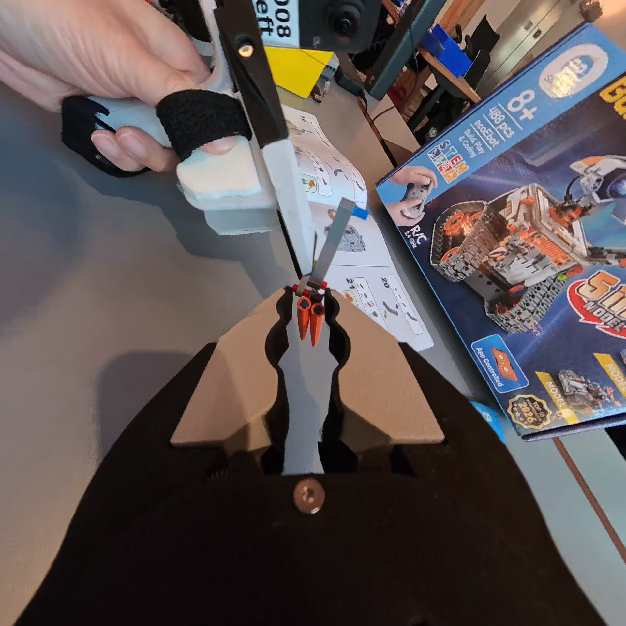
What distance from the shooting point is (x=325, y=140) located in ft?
1.206

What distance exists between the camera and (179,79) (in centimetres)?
11.4

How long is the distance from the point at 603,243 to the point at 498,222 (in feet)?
0.259

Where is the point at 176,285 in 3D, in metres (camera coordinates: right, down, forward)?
(-0.090, -0.018, 0.173)

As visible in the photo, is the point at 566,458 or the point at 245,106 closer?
the point at 245,106

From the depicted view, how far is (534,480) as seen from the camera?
264mm

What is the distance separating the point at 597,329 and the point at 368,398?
26.6 cm

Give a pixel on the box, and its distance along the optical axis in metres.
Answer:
(528,237), 0.249 metres

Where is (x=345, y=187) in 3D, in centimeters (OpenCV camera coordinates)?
(3.8, -14.8, 30.9)

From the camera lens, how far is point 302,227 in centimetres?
13.5

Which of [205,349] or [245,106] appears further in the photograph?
[245,106]

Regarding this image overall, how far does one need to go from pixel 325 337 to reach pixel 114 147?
0.584ft

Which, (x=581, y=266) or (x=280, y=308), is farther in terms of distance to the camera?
(x=581, y=266)

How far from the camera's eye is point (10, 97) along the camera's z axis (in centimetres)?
17.4

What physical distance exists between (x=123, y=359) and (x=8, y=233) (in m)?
0.091

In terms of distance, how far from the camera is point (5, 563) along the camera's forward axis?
0.311ft

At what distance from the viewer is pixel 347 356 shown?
0.294ft

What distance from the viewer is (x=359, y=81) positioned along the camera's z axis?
521mm
